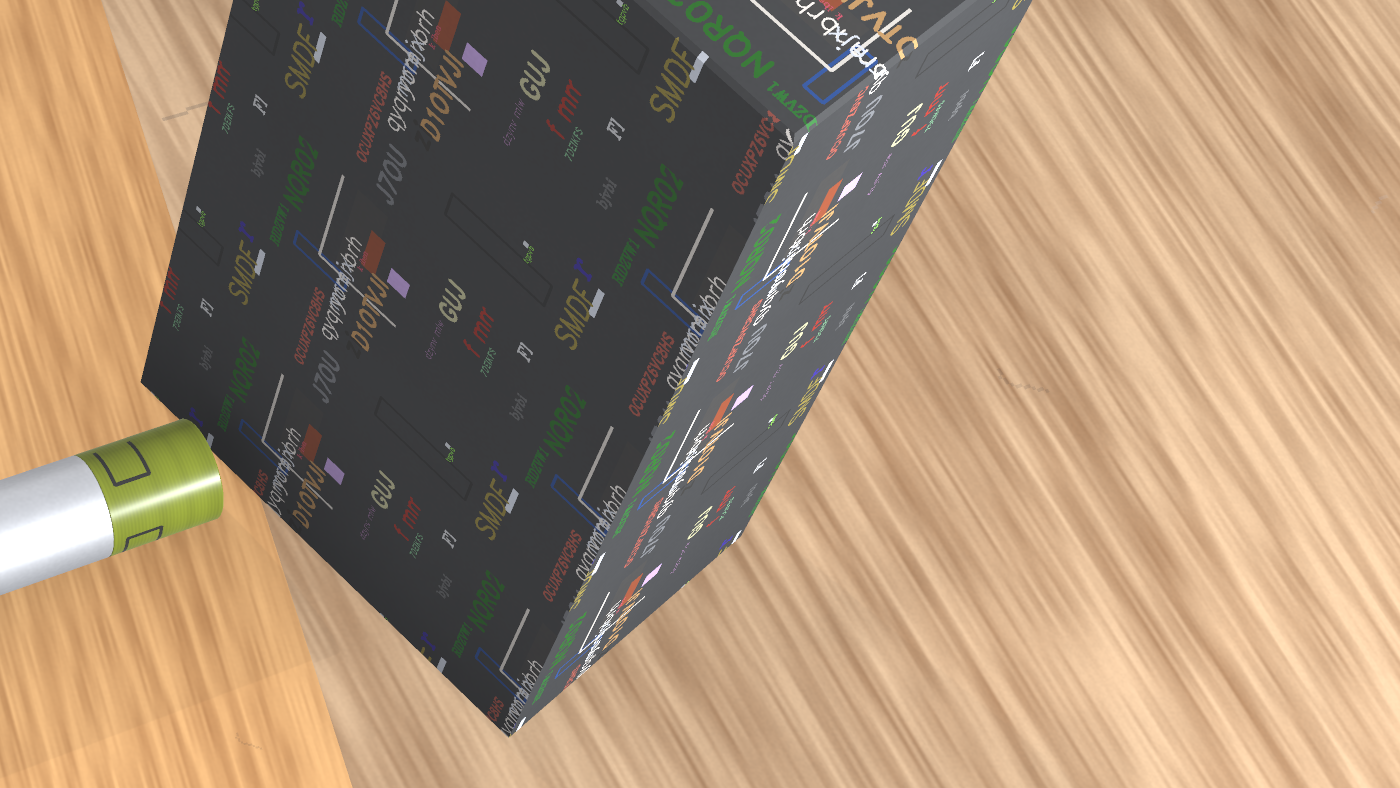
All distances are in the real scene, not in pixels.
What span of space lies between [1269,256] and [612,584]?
192mm

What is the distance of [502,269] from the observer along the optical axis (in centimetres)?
52.2

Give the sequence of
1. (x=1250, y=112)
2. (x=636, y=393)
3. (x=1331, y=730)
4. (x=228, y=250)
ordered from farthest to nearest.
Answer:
1. (x=1250, y=112)
2. (x=1331, y=730)
3. (x=228, y=250)
4. (x=636, y=393)

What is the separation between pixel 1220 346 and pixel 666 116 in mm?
242

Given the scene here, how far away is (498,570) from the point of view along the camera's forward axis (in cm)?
57.2

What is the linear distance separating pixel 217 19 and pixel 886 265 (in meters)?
0.169

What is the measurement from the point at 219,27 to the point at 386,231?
0.472ft

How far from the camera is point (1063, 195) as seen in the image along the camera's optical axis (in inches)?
27.55

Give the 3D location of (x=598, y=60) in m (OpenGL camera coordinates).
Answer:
(-0.014, 0.045, -0.477)

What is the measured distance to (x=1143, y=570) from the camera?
65.6cm

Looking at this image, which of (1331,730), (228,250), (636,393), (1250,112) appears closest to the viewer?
(636,393)

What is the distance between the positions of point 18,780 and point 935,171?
181 mm

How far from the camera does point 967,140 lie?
2.299 feet

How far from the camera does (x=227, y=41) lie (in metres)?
0.538

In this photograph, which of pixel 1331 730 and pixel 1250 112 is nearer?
pixel 1331 730

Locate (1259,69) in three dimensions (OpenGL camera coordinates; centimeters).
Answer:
(11.7, 6.8, -73.2)

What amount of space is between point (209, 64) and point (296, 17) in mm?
144

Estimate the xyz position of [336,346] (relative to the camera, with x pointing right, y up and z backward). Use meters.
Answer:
(-0.059, 0.008, -0.567)

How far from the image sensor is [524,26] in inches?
19.07

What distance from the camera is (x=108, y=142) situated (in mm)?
646

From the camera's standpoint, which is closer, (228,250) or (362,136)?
(362,136)

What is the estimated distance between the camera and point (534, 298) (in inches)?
20.49

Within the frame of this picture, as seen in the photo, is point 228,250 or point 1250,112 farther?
point 1250,112
